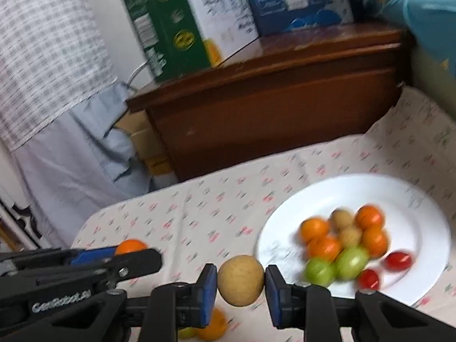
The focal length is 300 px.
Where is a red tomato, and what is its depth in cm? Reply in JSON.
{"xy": [398, 261], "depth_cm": 23.9}
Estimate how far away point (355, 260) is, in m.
0.250
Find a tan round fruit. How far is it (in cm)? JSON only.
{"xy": [239, 279], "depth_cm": 14.1}
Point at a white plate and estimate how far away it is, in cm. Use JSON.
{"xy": [416, 225], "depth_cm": 27.2}
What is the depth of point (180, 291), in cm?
10.1
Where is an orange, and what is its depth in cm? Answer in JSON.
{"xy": [314, 227], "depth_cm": 29.2}
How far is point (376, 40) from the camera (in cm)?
35.0
